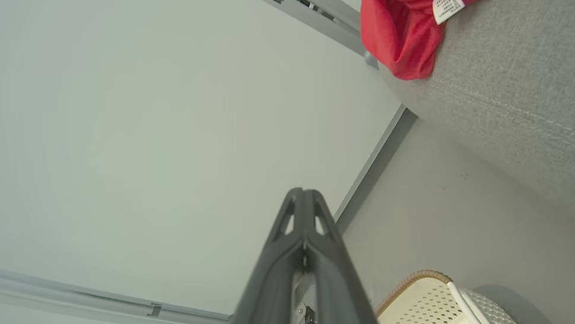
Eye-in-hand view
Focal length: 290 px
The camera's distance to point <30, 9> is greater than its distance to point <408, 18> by 11.5 in.
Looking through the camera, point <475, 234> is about 20.8 in away.
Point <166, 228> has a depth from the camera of 32.7 in.
